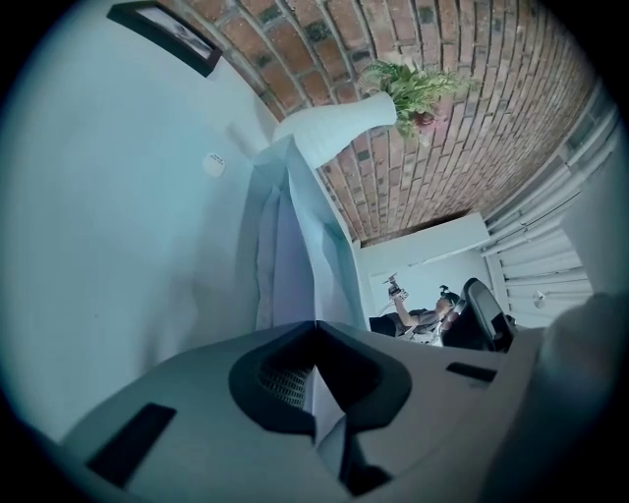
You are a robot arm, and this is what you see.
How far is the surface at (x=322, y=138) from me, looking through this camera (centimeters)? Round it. 20
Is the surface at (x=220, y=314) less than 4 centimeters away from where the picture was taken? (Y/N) N
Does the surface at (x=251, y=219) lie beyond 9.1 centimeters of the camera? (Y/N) Y
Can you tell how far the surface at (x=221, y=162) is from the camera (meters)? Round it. 0.11
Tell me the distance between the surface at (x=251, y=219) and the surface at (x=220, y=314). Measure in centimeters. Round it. 9
